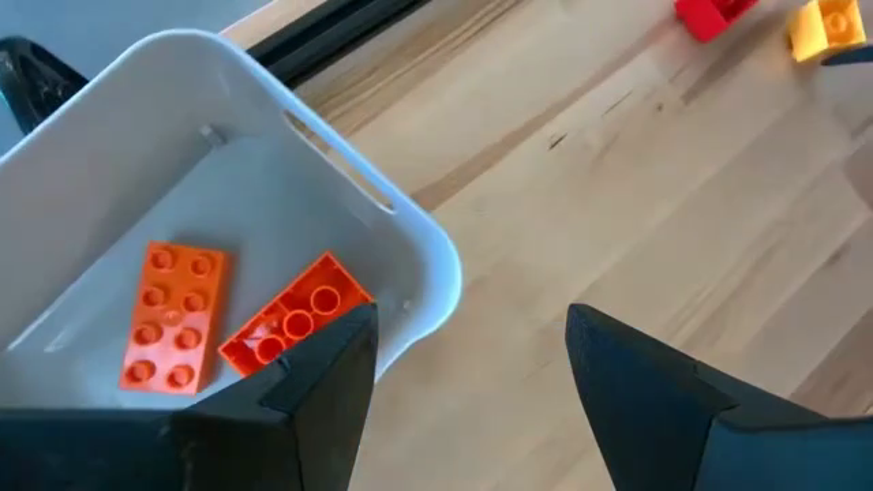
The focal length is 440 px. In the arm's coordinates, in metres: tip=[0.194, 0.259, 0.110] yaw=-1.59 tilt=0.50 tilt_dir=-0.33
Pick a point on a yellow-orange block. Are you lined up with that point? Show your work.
Yellow-orange block: at (825, 26)
Going straight down, the gripper lands at: (446, 320)
Offset right in the image ~ 0.253 m
Offset up in the image ~ 0.178 m
Image right, in the arm's axes = (cos(yaw), sin(yaw)) = (cos(-1.59), sin(-1.59)) = (-0.019, -1.000)
Image up, in the arm's axes = (-sin(yaw), cos(yaw)) = (1.000, -0.019)
Move = offset right * image right + offset up * image up = 0.253 * (-0.019, -1.000) + 0.178 * (1.000, -0.019) = (0.173, -0.256) m
New position = tip + move = (0.194, 0.259) + (0.173, -0.256) = (0.367, 0.003) m
Length of the move = sqrt(0.173**2 + (-0.256)**2) = 0.309 m
Lined up (within 0.02 m)? 0.309 >= 0.02, so no
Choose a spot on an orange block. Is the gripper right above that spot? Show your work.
Orange block: at (183, 281)
Going straight down, the gripper lands at: (446, 320)
Offset right in the image ~ -0.110 m
Offset up in the image ~ 0.016 m
Image right, in the arm's axes = (cos(yaw), sin(yaw)) = (cos(-1.59), sin(-1.59)) = (-0.019, -1.000)
Image up, in the arm's axes = (-sin(yaw), cos(yaw)) = (1.000, -0.019)
Move = offset right * image right + offset up * image up = -0.110 * (-0.019, -1.000) + 0.016 * (1.000, -0.019) = (0.018, 0.110) m
New position = tip + move = (0.194, 0.259) + (0.018, 0.110) = (0.212, 0.369) m
Length of the move = sqrt(0.018**2 + 0.110**2) = 0.111 m
Lined up (within 0.02 m)? 0.111 >= 0.02, so no
